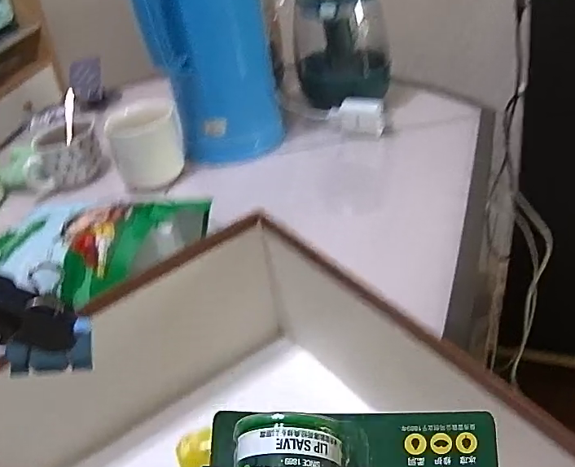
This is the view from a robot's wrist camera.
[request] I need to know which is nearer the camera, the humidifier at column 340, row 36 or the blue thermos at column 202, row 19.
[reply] the blue thermos
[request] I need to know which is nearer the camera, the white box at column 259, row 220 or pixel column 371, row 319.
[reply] pixel column 371, row 319
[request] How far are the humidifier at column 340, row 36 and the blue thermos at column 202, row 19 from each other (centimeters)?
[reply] about 19.9 centimeters
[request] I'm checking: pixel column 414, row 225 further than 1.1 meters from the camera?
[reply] no
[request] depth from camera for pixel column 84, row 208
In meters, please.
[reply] about 0.701 meters
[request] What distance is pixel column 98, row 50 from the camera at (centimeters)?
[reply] about 150.4 centimeters
